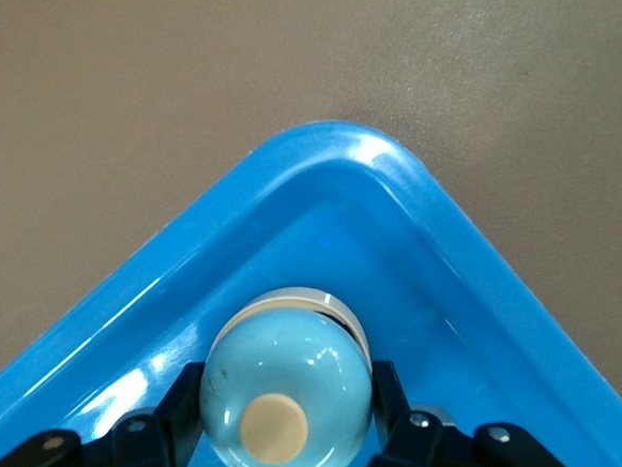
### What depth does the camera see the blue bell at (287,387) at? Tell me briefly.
Seen from the camera, the blue bell at (287,387) lies at a depth of 0.123 meters.

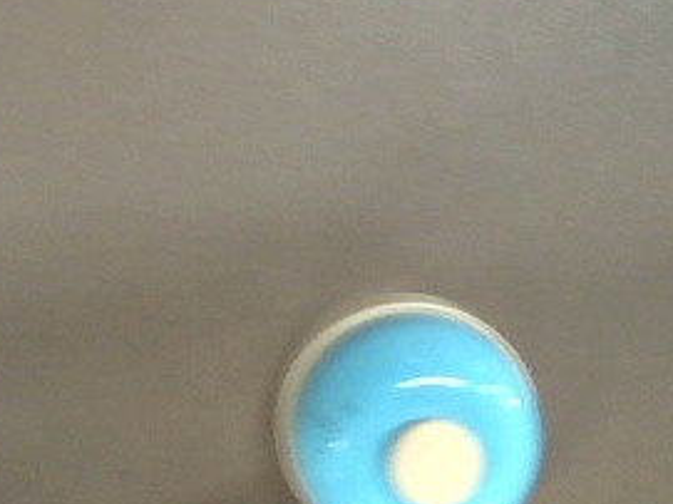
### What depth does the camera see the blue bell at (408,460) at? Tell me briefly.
Seen from the camera, the blue bell at (408,460) lies at a depth of 0.220 meters.

